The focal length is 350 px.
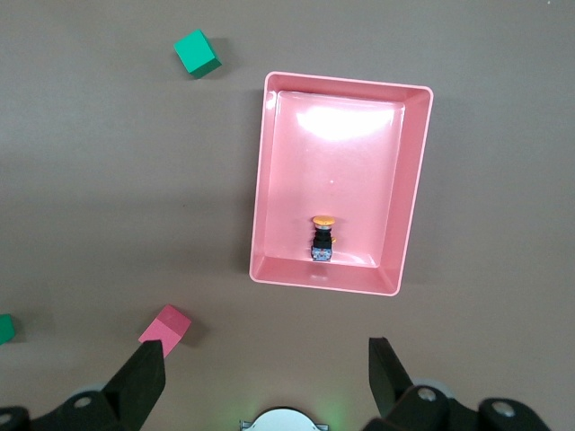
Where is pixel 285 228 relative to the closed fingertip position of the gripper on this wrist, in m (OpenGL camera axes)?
(0.003, 0.038, -0.477)

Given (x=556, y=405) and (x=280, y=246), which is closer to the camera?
(x=280, y=246)

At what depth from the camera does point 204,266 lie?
2.176ft

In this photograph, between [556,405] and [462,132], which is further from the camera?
[556,405]

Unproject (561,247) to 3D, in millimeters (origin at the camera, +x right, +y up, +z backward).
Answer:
(493, -55, -623)

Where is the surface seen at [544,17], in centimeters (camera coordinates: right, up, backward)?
(40.5, 31.7, -54.8)

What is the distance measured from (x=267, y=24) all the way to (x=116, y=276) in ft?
1.767

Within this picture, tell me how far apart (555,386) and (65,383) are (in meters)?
1.005

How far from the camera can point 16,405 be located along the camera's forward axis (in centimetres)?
75.1

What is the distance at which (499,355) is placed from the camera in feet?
2.207

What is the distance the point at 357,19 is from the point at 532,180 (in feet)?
1.337

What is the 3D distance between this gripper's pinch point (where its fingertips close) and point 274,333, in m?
0.549

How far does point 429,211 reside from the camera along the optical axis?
62.1cm

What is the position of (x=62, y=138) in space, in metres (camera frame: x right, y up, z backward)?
(-0.411, 0.142, -0.624)

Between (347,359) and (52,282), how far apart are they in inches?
23.88

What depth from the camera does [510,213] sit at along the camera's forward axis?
0.614 meters

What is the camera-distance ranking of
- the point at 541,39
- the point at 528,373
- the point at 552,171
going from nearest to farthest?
1. the point at 541,39
2. the point at 552,171
3. the point at 528,373

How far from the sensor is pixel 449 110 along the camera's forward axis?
584 millimetres

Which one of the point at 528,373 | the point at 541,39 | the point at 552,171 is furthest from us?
the point at 528,373

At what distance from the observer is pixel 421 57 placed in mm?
568

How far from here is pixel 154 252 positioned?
2.172 feet

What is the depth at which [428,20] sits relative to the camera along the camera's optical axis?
1.826 feet

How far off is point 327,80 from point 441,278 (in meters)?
0.413

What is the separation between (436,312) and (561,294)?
232mm

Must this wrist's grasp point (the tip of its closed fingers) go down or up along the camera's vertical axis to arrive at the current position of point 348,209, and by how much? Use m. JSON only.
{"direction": "up", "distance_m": 0.073}

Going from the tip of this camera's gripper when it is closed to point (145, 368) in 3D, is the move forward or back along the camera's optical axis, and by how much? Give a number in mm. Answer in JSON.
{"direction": "back", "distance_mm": 33}
